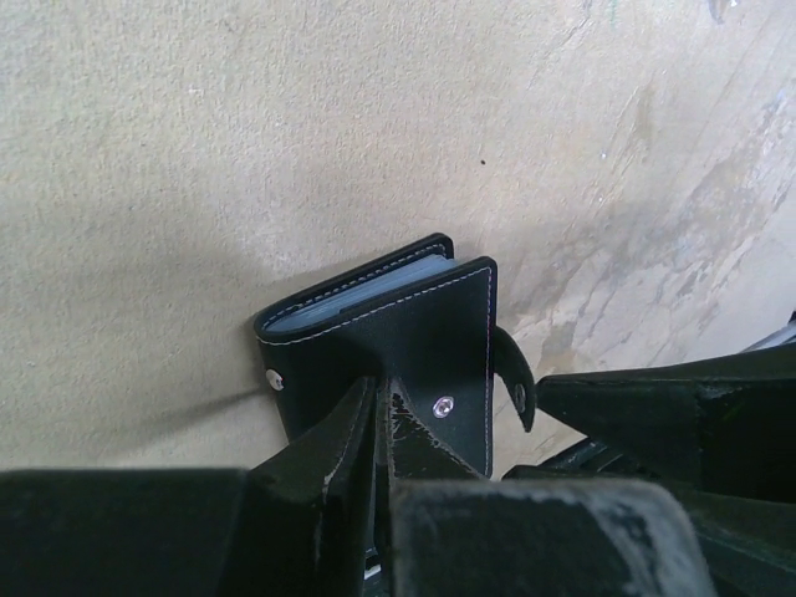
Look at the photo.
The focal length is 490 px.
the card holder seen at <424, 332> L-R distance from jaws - right: 1.5 centimeters
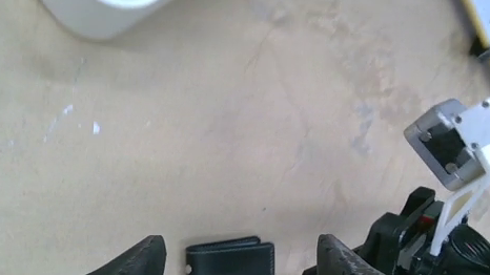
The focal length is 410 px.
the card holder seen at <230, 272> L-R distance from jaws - left: 1.7 centimeters
